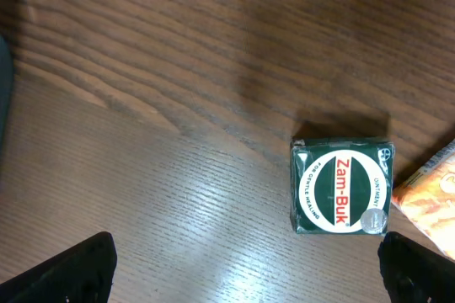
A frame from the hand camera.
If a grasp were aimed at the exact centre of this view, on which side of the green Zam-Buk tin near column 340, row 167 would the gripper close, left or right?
left

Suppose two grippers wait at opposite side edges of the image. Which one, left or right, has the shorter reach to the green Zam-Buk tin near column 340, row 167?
right

